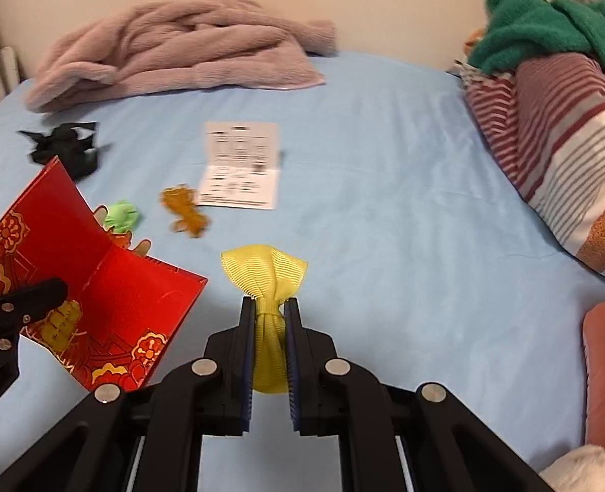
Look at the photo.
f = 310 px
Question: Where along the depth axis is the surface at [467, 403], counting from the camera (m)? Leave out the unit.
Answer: 0.22

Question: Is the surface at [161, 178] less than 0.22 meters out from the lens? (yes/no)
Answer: no

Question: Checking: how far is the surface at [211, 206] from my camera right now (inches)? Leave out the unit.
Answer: 13

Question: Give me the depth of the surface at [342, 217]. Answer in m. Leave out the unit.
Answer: 0.33

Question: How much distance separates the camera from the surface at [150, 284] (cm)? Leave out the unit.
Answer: 15

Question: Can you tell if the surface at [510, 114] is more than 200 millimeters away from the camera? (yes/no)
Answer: yes

